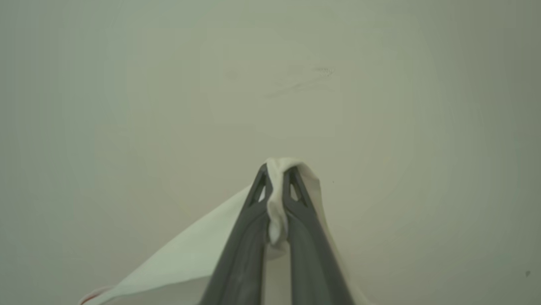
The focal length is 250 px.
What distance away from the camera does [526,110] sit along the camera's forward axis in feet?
0.906

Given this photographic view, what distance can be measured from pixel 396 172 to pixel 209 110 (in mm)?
296

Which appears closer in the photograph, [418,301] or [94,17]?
[418,301]

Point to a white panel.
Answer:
(192,264)

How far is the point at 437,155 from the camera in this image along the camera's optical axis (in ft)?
0.940

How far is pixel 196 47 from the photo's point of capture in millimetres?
417

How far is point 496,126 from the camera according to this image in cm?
27.6

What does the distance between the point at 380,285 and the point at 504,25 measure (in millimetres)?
410

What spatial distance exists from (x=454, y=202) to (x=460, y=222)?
0.078 ft

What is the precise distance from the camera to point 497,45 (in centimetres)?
32.5

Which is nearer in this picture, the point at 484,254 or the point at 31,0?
the point at 484,254

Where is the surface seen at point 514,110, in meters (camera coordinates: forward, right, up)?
(0.278, 0.305, 0.053)

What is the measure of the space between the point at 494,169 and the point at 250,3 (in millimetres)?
423

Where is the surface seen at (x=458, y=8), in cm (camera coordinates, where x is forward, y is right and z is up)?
(34.6, 28.1, 21.7)

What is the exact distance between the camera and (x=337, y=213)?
12.33 inches

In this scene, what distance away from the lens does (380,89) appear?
34.4 centimetres

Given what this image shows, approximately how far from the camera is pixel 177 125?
1.389 ft

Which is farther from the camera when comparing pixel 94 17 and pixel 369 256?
pixel 94 17
